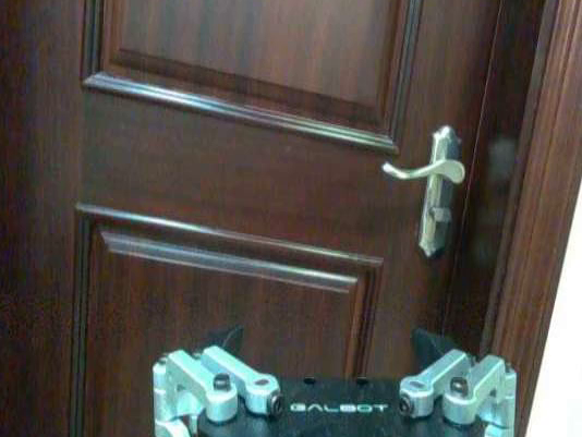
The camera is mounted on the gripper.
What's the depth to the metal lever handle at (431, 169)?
0.489 meters
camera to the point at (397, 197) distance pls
0.541 meters
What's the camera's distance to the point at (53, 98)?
0.508 meters
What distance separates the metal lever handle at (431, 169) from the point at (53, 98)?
0.530 meters
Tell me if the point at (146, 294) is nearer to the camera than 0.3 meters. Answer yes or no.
no
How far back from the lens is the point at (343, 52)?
0.512 meters
